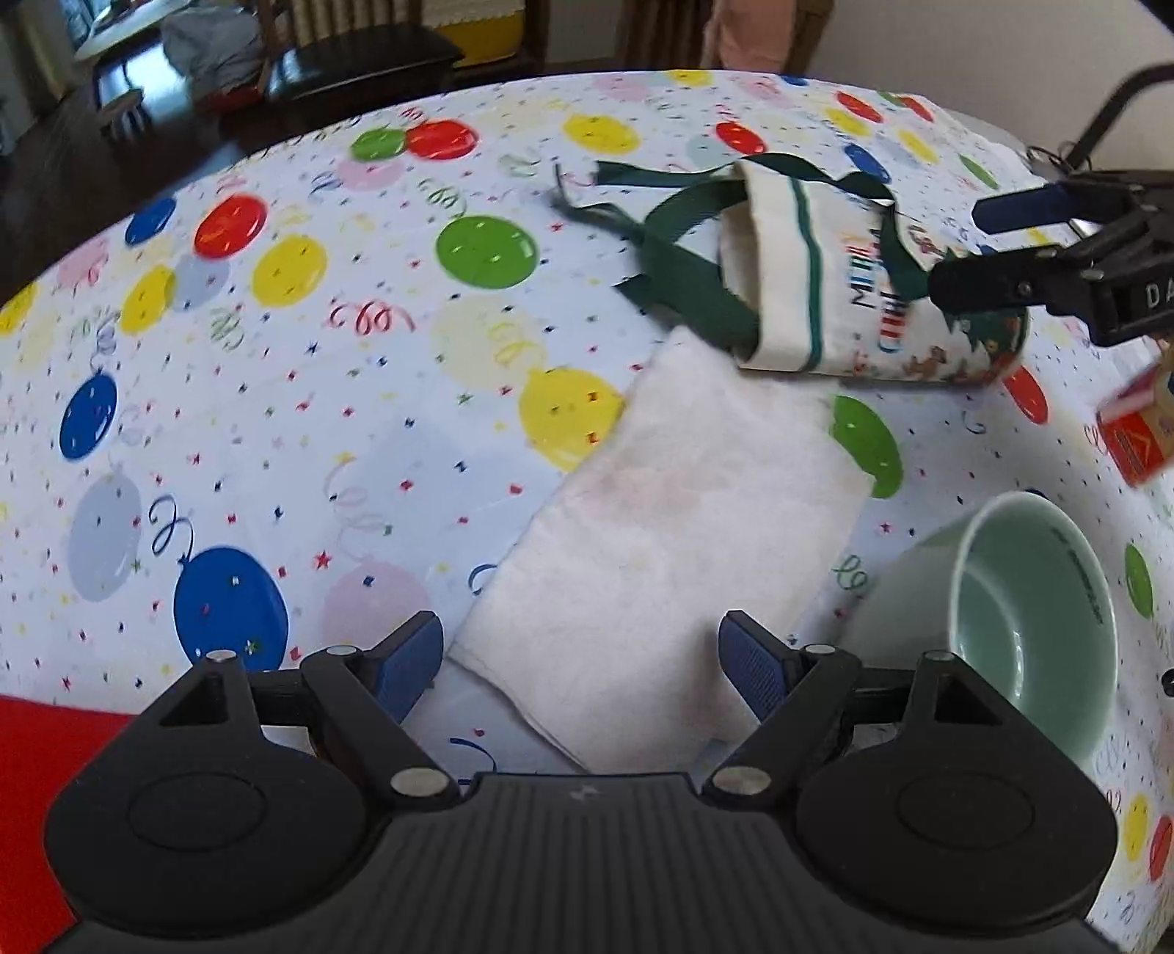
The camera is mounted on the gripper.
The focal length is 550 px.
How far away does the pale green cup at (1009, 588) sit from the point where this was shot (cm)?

The depth is 14.2 centimetres.

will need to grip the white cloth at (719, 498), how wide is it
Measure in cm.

9.0 centimetres, roughly.

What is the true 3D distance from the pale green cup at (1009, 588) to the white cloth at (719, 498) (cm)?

It's about 11.0 centimetres.

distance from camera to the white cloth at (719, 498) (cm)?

That's 18.3 centimetres.

